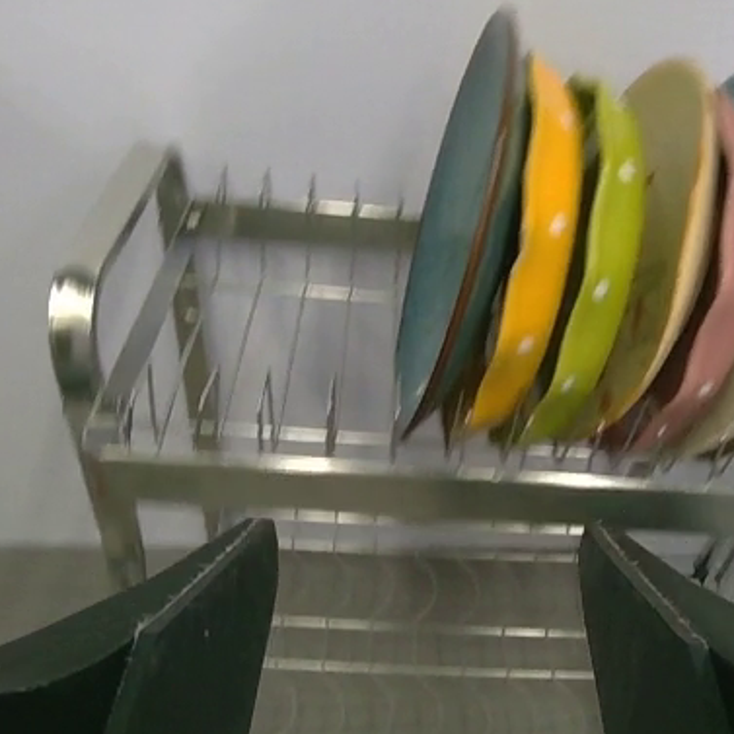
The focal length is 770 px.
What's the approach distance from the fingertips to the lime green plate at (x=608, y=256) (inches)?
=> 7.3 in
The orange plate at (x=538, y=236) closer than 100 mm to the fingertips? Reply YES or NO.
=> NO
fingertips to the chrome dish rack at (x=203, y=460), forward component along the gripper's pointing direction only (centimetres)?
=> 13.1 cm
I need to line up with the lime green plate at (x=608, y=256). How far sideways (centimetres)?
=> right: 7.3 cm
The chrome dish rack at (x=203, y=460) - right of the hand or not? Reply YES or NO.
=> NO
